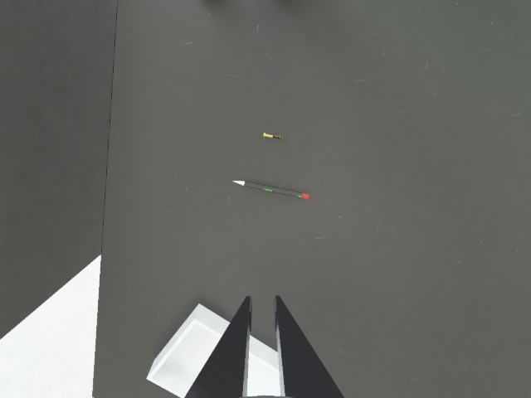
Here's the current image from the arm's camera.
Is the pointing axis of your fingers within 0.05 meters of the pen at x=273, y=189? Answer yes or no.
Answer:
yes
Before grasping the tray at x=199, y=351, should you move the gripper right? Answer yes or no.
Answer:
no
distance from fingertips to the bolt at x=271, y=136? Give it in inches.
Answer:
12.3 inches, roughly.
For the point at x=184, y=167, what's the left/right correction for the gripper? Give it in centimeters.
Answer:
Approximately 11.9 centimeters to the left.
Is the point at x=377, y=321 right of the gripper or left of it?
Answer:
Right for the point at x=377, y=321.
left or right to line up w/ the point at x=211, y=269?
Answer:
That's left.
